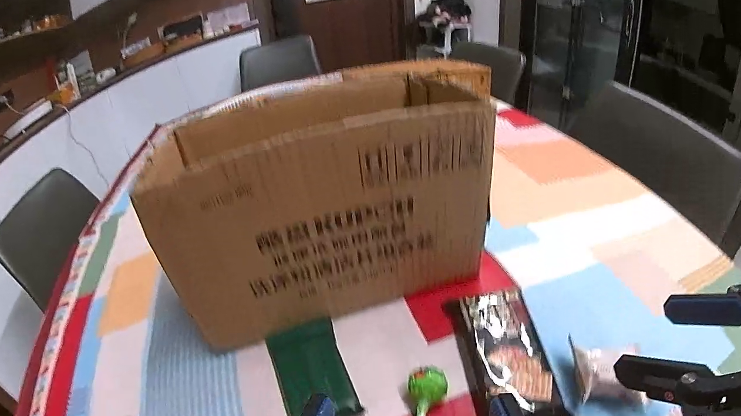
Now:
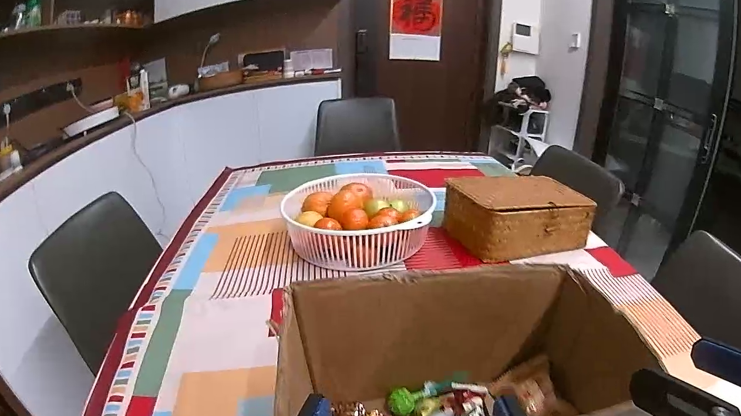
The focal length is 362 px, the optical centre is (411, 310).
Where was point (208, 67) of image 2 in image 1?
[130, 46]
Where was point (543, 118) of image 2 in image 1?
[466, 33]
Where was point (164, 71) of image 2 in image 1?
[89, 62]
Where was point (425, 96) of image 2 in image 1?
[347, 31]
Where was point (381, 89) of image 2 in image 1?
[300, 30]
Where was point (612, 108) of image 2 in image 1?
[531, 12]
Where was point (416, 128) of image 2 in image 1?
[340, 59]
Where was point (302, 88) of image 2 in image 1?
[222, 44]
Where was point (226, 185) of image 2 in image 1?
[156, 137]
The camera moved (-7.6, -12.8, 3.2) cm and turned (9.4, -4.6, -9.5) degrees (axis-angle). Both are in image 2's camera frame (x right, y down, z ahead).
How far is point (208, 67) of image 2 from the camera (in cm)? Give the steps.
In image 1: (130, 46)
Lens distortion: too large to triangulate
Estimated depth ≈ 142.5 cm
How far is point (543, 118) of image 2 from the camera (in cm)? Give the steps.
In image 1: (466, 33)
Lens distortion: too large to triangulate
Estimated depth ≈ 185.2 cm
